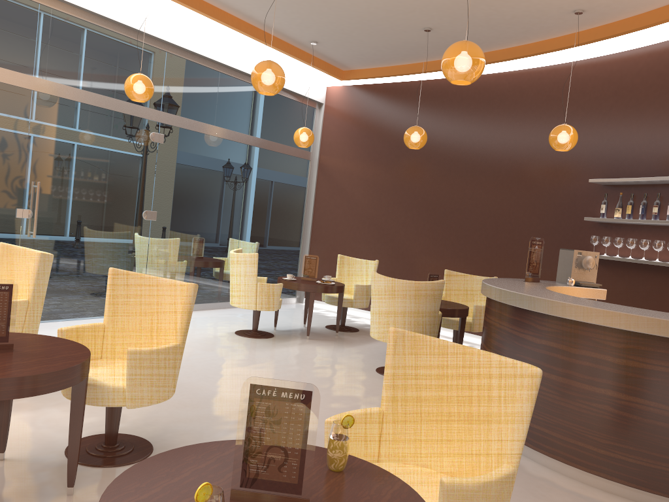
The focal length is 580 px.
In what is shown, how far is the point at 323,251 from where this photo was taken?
32.8 feet

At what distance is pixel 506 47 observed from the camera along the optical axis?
25.1ft

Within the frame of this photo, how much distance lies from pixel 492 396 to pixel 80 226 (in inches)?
226

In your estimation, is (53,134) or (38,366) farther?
(53,134)

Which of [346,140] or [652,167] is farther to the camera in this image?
[346,140]

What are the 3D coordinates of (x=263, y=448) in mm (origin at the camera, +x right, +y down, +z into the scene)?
(-185, 515, 1515)

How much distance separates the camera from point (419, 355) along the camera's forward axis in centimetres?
248

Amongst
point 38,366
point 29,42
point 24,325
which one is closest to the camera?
point 38,366

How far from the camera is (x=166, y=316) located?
141 inches

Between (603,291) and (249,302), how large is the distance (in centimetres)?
374

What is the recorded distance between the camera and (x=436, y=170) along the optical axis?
874cm

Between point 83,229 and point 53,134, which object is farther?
point 83,229

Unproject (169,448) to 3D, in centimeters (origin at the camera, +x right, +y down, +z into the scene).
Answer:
(-98, 118, 346)

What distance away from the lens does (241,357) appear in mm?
5848

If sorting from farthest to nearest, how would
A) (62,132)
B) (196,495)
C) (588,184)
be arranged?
(588,184) > (62,132) > (196,495)

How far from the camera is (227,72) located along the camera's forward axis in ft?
27.1

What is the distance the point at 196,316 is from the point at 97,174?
227 centimetres

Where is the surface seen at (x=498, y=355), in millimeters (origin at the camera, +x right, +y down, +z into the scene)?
(650, 416, 2300)

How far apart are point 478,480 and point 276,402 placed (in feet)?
2.53

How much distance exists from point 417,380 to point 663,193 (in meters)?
5.00

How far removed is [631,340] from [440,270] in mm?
5231

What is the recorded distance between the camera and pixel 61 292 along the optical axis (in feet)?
21.7

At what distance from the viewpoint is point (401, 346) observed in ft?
8.15
